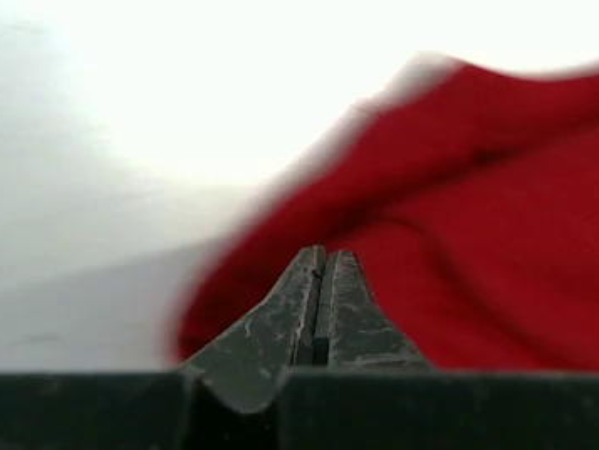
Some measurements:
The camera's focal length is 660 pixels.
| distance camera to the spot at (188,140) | 162 millimeters. |
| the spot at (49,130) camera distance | 152 millimeters. |
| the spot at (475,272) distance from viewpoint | 177 millimeters. |
